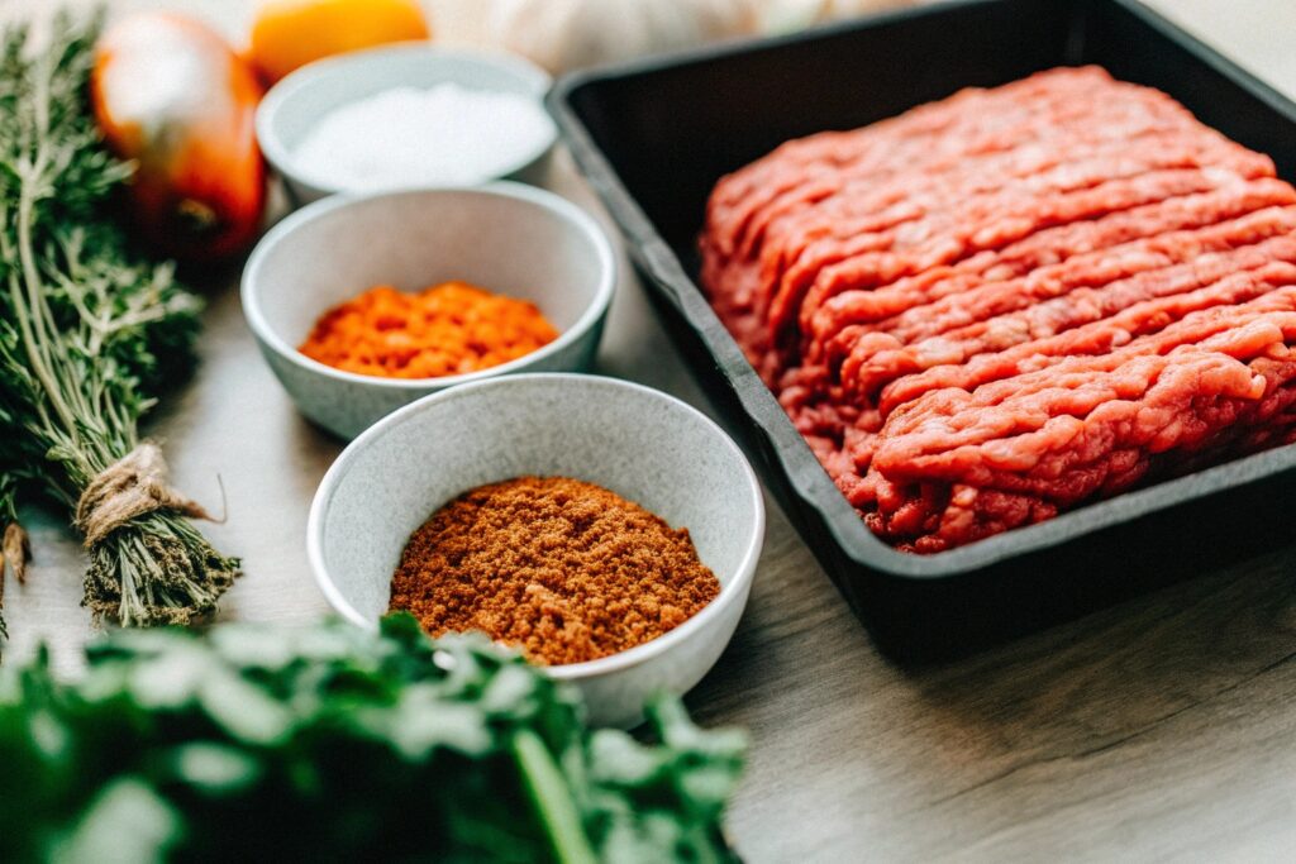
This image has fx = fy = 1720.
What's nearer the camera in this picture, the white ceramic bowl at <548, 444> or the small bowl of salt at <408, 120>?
The white ceramic bowl
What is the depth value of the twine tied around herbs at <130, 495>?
Approx. 16.0 inches
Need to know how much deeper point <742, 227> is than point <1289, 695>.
Approx. 3.4 inches
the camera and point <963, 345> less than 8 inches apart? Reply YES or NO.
NO
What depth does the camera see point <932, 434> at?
Approx. 14.8 inches
